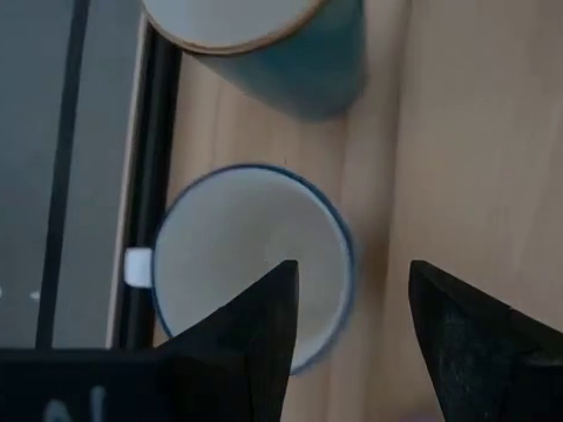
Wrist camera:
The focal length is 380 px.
The lateral correction needed for the dark mug at pixel [283, 46] is to the left.
Ignoring sideways offset, the dark mug at pixel [283, 46] is ahead of the fingertips along the gripper's pointing direction by 4.2 cm.
To point right at the dark mug at pixel [283, 46], the image-frame shift for the gripper is up.
